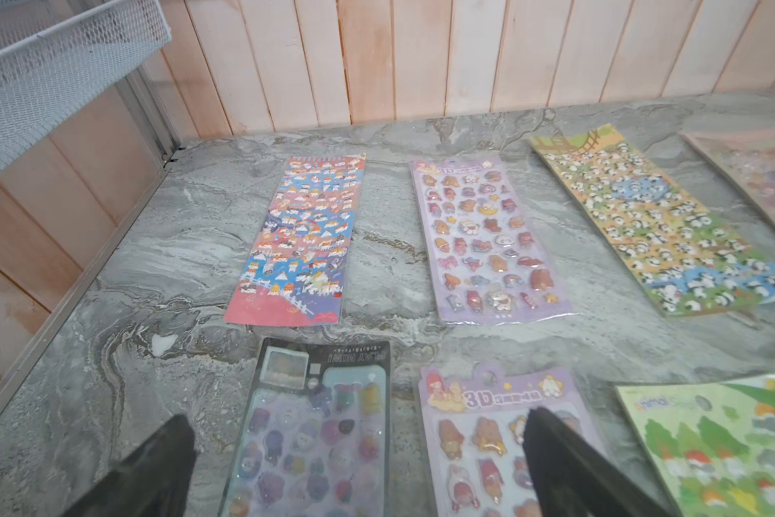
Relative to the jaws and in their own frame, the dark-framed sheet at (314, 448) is 27 mm to the left, 109 mm down and 64 mm forward.
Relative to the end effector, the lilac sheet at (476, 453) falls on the right.
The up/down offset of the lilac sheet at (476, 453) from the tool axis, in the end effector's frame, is 102 mm down.
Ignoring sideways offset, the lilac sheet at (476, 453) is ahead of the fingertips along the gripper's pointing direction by 56 mm.
